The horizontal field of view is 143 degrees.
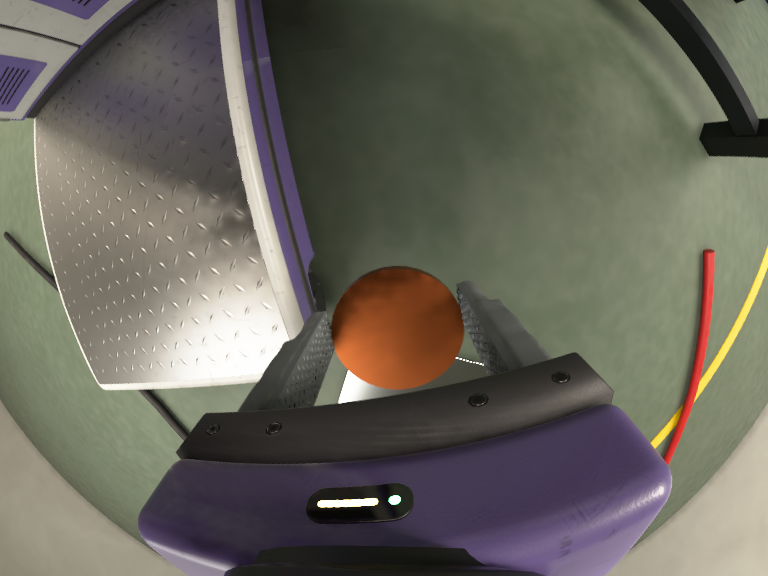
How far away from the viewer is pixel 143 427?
0.687 m

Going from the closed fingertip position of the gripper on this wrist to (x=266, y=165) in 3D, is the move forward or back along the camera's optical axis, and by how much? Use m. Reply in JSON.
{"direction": "forward", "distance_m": 0.142}

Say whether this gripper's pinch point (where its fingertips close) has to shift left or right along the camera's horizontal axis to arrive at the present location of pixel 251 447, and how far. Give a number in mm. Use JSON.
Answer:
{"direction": "left", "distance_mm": 38}

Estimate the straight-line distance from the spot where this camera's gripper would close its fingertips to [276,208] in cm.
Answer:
23.4

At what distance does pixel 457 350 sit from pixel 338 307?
76mm

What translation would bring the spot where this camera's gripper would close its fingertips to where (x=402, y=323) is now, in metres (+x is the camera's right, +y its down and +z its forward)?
(0.005, 0.004, -0.007)

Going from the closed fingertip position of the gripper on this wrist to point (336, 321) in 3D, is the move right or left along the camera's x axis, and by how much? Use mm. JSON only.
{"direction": "left", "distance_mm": 34}

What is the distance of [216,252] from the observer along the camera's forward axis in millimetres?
321

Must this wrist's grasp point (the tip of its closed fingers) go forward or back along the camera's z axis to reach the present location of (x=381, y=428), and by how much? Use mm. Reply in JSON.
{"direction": "back", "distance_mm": 122}

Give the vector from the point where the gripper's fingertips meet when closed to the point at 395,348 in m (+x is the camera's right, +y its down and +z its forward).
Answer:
(0.001, 0.020, -0.002)

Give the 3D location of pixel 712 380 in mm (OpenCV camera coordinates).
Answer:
(1129, 318, 582)

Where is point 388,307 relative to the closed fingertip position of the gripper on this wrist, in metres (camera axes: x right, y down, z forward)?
(-0.004, -0.005, -0.010)

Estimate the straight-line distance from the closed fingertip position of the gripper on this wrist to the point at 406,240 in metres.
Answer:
0.330

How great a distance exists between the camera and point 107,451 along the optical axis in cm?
77.6

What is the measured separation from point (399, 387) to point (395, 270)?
7.8 centimetres

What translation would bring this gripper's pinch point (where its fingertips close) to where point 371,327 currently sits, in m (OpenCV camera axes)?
(-0.013, 0.007, -0.006)

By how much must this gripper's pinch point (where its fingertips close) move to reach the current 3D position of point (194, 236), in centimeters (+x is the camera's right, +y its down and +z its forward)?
(-23.2, -7.8, 13.1)

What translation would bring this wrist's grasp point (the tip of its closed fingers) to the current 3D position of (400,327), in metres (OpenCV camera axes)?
(0.004, 0.007, -0.006)

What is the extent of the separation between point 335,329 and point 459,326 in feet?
0.242

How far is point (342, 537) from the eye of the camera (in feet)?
0.121
